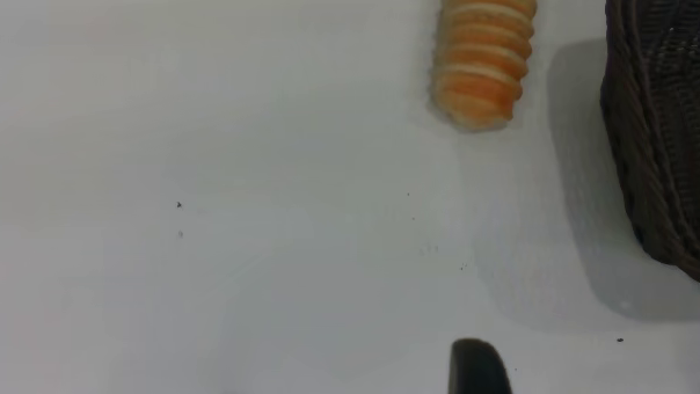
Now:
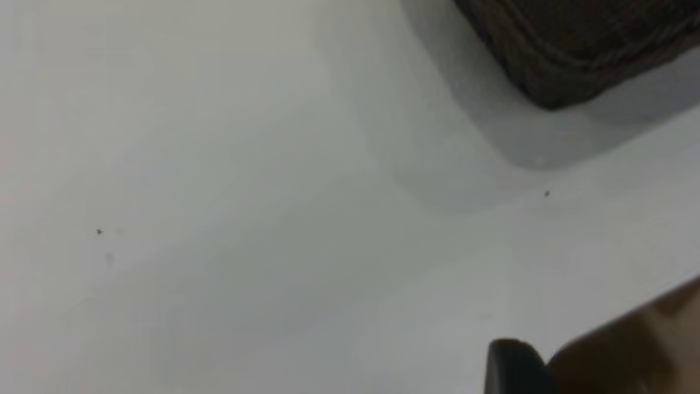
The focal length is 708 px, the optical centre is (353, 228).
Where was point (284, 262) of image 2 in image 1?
[342, 309]
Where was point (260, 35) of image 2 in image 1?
[398, 68]
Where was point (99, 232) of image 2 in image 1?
[178, 205]
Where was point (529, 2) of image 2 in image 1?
[676, 141]
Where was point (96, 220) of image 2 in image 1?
[180, 197]
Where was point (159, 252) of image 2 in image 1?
[228, 251]
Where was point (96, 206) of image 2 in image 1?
[184, 183]
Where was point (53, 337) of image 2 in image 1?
[103, 297]
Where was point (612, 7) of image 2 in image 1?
out of view
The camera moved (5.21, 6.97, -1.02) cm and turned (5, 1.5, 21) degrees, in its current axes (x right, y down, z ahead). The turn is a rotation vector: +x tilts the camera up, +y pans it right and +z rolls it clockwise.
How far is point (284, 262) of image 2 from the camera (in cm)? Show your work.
Match in image 1: (342, 309)
Lens distortion: small
With the camera's turn undone = (342, 309) rotated by (-5, -1.5, -21) degrees = (365, 373)
Parallax in y = 373 - 262 = 111 px
Pixels from centre = 373 - 228 = 145 px
Depth = (focal length * move down - pixels from centre * move ahead) / parallax = (708 * 6.97 - 145 * (-1.02)) / 111 = (4934.76 - (-147.9)) / 111 = 5082.66 / 111 = 45.8 cm
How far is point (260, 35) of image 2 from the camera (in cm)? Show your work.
Match in image 1: (398, 68)
Lens distortion: small
With the camera's turn undone = (398, 68) rotated by (-5, -1.5, -21) degrees = (331, 129)
Parallax in y = 129 - 35 = 94 px
Pixels from centre = 129 - 228 = -99 px
Depth = (focal length * move down - pixels from centre * move ahead) / parallax = (708 * 6.97 - (-99) * (-1.02)) / 94 = (4934.76 - 100.98) / 94 = 4833.78 / 94 = 51.4 cm
